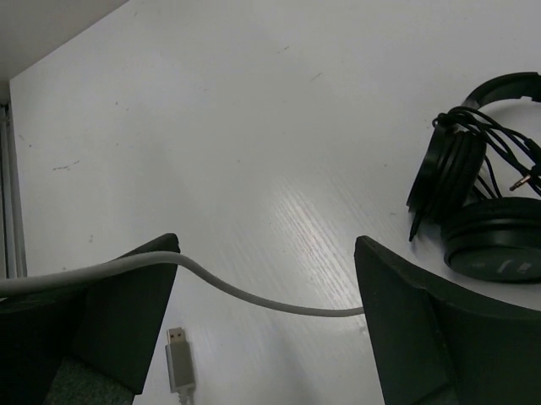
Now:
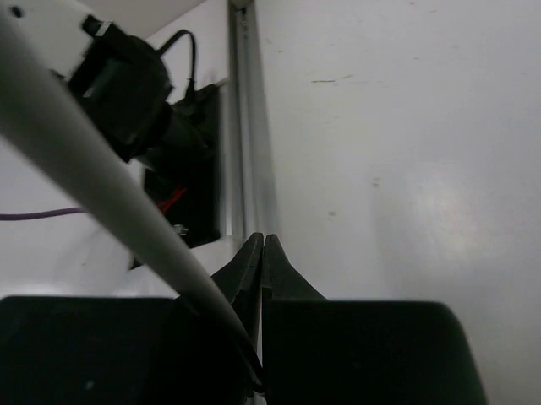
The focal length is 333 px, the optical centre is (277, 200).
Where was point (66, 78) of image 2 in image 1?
out of view
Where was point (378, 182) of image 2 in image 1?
[92, 238]
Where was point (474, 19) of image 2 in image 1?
[148, 114]
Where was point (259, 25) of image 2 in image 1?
[14, 123]
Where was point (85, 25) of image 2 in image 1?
moved
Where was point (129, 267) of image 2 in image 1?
out of view
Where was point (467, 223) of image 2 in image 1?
hidden
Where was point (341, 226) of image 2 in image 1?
hidden
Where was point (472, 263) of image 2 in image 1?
hidden
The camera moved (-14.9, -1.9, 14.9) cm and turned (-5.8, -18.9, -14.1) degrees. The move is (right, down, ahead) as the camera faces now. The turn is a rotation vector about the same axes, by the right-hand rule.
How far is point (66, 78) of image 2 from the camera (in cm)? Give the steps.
In image 1: out of view, so can't triangulate
Depth ≈ 21.4 cm
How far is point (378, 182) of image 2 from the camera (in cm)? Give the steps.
In image 1: (92, 238)
Lens distortion: small
Without the rotation = (92, 238) rotated by (5.8, 18.9, 14.1) degrees = (217, 173)
Parallax in x = 217 − 378 = -161 px
Pixels from centre = 217 − 277 = -60 px
Depth = (focal length × move right − pixels from centre × move ahead) ÷ parallax = (333 × (-14.9) − (-60) × 14.9) ÷ (-161) = (-4961.7 − (-894)) ÷ (-161) = -4067.7 ÷ (-161) = 25.3 cm
